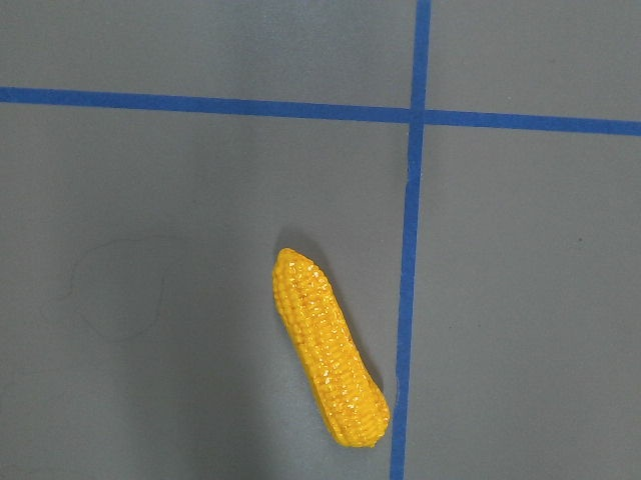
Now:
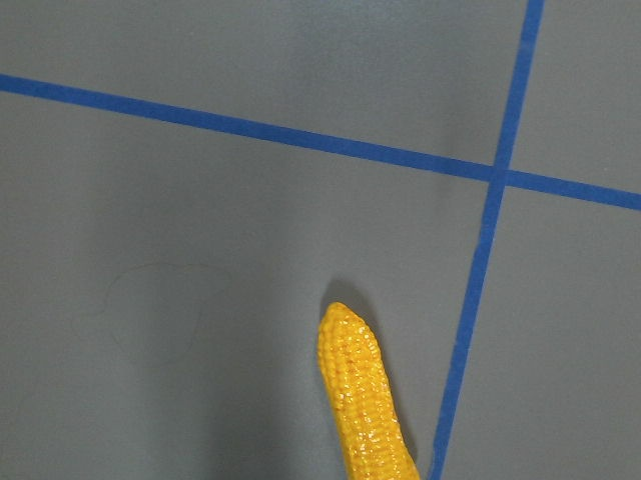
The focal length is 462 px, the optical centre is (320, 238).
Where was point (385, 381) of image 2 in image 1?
[337, 310]
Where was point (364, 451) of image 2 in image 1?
[327, 377]
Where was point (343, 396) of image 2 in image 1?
[301, 329]
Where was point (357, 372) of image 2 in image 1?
[310, 305]
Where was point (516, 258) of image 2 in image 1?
[444, 188]
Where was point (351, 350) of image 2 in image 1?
[302, 286]
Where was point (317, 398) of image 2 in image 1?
[285, 343]
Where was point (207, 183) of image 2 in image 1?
[156, 158]
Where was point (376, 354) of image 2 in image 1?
[326, 287]
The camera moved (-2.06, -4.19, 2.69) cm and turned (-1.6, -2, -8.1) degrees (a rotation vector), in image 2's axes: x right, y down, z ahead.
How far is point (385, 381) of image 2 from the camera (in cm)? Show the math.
In image 1: (337, 310)
Lens distortion: small
With the camera's turn undone = (337, 310) rotated by (1.6, 2, 8.1) degrees = (344, 300)
Parallax in y = 300 - 381 = -81 px
Pixels from centre = 300 - 238 = 62 px
Depth = (focal length * move down - pixels from centre * move ahead) / parallax = (462 * (-4.19) - 62 * 2.69) / (-81) = (-1935.78 - 166.78) / (-81) = -2102.56 / (-81) = 26.0 cm
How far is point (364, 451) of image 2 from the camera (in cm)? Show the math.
In image 1: (327, 377)
Lens distortion: small
With the camera's turn undone = (327, 377) rotated by (1.6, 2, 8.1) degrees = (324, 364)
Parallax in y = 364 - 451 = -87 px
Pixels from centre = 364 - 238 = 126 px
Depth = (focal length * move down - pixels from centre * move ahead) / parallax = (462 * (-4.19) - 126 * 2.69) / (-87) = (-1935.78 - 338.94) / (-87) = -2274.72 / (-87) = 26.1 cm
